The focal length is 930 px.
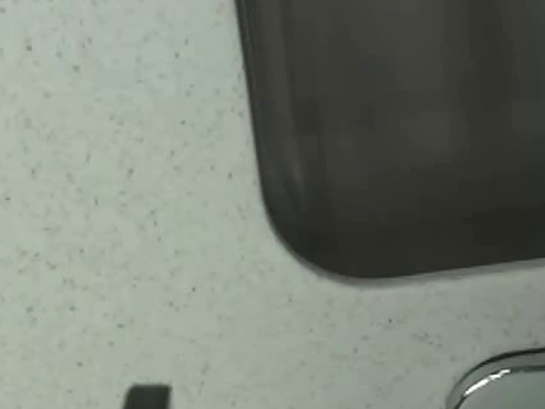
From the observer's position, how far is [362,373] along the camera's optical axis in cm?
37.3

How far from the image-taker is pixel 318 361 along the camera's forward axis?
37.1 cm

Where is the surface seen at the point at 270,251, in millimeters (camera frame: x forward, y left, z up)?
(355, 1, -18)

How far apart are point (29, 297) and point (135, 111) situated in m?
0.085

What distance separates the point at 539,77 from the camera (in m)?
0.496

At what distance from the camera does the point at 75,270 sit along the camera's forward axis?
13.98 inches

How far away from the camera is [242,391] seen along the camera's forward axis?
37.5 cm

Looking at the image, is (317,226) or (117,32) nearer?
(117,32)

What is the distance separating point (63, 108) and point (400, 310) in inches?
5.85

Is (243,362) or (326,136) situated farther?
(326,136)

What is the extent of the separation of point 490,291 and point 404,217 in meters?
0.140

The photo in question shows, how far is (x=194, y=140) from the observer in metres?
0.340

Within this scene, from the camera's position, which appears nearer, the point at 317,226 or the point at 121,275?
the point at 121,275

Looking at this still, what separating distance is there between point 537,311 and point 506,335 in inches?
0.60

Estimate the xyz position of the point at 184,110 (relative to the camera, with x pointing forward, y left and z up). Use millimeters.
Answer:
(336, 32, 33)

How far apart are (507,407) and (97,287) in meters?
0.170

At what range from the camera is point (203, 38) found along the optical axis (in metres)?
0.329

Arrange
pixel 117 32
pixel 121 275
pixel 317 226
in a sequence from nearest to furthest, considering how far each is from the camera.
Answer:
pixel 117 32, pixel 121 275, pixel 317 226

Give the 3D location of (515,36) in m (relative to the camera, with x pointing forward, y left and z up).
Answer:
(0.491, -0.123, 0.085)

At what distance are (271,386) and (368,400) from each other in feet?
0.132

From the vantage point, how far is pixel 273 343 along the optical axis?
36.8 cm

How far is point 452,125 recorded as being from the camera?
1.641 feet

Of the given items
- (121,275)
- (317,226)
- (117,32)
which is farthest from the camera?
(317,226)
